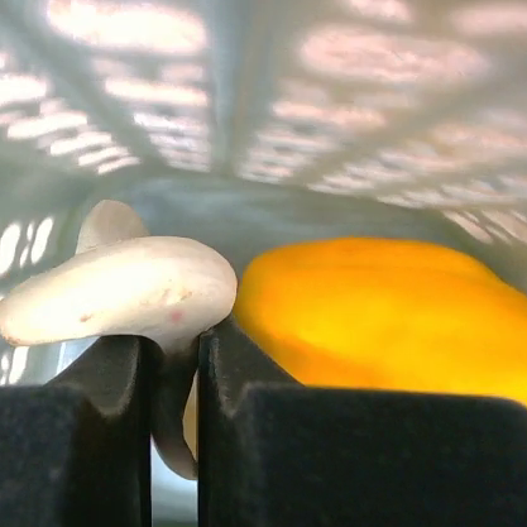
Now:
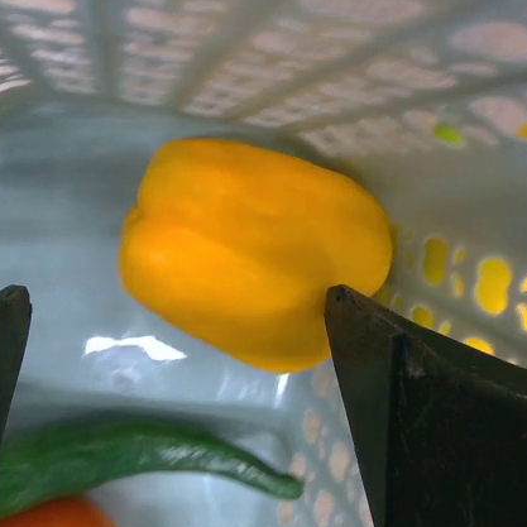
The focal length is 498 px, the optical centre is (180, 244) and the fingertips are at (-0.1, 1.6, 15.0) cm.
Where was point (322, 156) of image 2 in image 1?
[470, 241]
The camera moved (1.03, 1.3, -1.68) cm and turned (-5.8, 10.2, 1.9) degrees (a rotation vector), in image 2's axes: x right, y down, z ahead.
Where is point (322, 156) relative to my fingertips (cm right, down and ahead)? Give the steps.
Same point in image 1: (470, 241)
Lens distortion: small
Without the rotation = (470, 241) rotated by (5.8, -10.2, -1.9) degrees = (362, 185)
Parallax in x = 362 - 322 = 40 px
Pixels from centre = 362 - 180 = 182 px
Depth = (focal length * move right - pixels from centre * move ahead) / parallax = (498 * 1.03 - 182 * (-1.68)) / 40 = (512.94 - (-305.76)) / 40 = 818.7 / 40 = 20.5 cm
Right of the camera = (x - centre x) * depth / focal length = (322 - 180) * 20.5 / 498 = 5.8 cm
Down from the camera = (y - centre y) * depth / focal length = (156 - 244) * 20.5 / 498 = -3.6 cm
Offset = (right, down, depth) - fingertips = (5.8, -3.6, 20.5) - (-0.1, 1.6, 15.0) = (5.9, -5.2, 5.5) cm
Would the fingertips close on that exact spot? no
